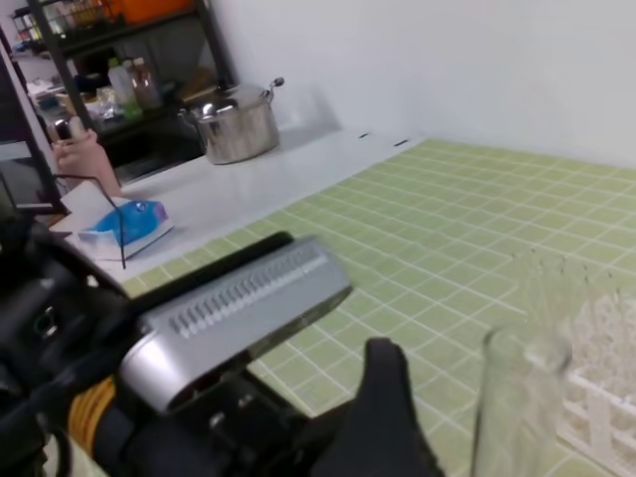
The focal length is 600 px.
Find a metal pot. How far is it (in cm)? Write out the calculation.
Location: (235, 121)
Edges: (230, 88), (243, 159)
Apparent size = √((243 - 230)² + (159 - 88)²) = 72 px
Physical size ≈ 17.6 cm
Distance = focal length · physical size / apparent size = 600 · 17.6 / 72 = 146.7 cm
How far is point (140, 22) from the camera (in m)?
1.889
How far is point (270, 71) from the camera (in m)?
1.718
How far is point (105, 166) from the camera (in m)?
1.438
